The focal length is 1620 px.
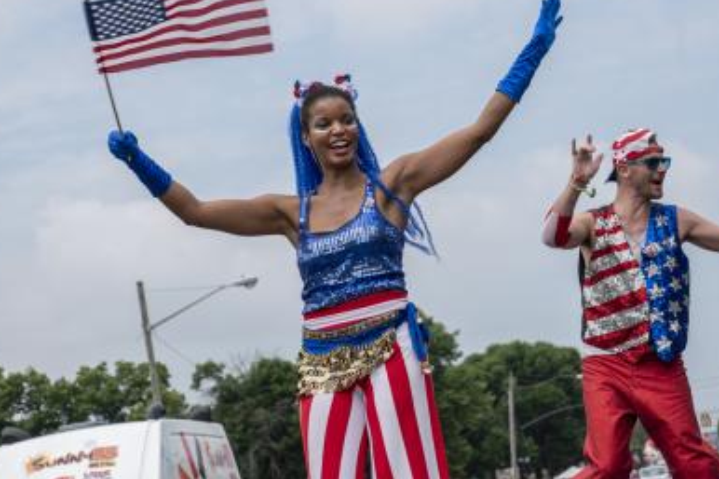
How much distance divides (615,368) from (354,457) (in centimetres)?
170

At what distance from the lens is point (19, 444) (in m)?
12.7

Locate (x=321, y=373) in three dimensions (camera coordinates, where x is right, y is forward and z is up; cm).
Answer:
(-11, 480, -40)

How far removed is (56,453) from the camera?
12.3 m

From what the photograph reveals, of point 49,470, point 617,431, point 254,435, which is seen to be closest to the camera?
point 617,431

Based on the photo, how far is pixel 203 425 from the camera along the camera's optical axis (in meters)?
14.2

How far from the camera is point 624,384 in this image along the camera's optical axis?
6.07 meters

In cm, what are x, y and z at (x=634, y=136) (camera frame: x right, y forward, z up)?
(110, 644, 41)

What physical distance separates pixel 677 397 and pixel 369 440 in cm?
173

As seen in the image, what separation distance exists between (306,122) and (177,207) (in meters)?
0.49

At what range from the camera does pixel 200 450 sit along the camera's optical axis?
13706mm

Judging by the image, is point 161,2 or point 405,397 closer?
point 405,397

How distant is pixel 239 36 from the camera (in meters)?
6.88

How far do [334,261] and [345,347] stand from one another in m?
0.27

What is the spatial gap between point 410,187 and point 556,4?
31.6 inches

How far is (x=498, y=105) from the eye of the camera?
4960 millimetres

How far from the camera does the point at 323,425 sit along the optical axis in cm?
474

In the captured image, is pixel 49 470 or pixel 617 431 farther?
pixel 49 470

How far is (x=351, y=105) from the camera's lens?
5.11 meters

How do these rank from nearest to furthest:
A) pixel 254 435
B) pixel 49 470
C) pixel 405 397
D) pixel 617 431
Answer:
pixel 405 397 < pixel 617 431 < pixel 49 470 < pixel 254 435

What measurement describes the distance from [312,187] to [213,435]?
9.63 m

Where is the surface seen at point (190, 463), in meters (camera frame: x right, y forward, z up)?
(-1.36, 13.13, -1.81)

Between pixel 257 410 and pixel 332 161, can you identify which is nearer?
pixel 332 161
